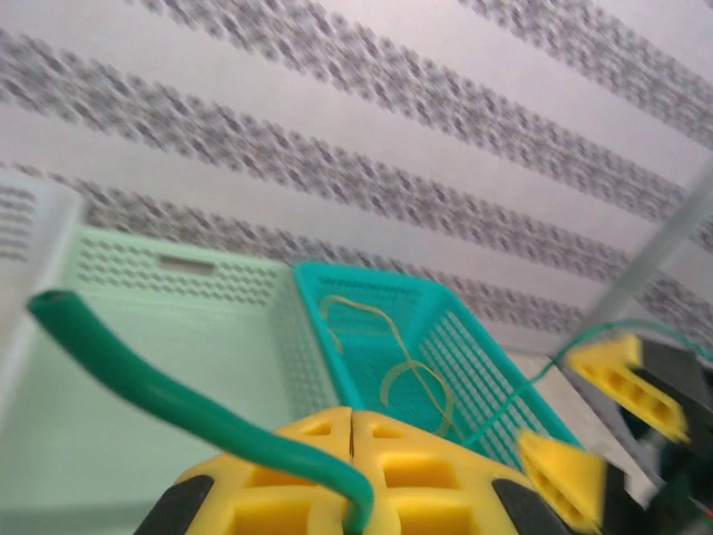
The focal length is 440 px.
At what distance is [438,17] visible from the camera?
1.612ft

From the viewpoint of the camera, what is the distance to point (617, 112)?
617mm

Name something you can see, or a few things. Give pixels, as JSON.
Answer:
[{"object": "thin green cable", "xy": [168, 396]}]

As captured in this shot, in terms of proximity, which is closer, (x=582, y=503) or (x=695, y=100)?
(x=582, y=503)

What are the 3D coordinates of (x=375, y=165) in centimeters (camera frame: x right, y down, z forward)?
(3.5, -13.8, 57.4)

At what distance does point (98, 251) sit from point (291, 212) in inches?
9.10

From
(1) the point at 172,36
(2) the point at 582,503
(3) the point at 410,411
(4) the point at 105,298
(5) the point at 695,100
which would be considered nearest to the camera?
(2) the point at 582,503

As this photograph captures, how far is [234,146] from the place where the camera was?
1.692 feet

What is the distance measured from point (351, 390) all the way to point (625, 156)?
57.5 centimetres

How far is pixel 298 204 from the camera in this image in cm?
57.8

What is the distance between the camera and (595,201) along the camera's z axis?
70.1 centimetres

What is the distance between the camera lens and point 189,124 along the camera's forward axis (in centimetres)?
49.0

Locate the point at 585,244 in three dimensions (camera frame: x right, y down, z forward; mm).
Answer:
(407, -46, 749)

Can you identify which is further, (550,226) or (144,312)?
(550,226)

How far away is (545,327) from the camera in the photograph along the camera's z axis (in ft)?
2.783

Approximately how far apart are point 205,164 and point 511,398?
0.460m

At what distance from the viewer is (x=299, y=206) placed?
1.906 ft

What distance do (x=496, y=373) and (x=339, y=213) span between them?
0.292 m
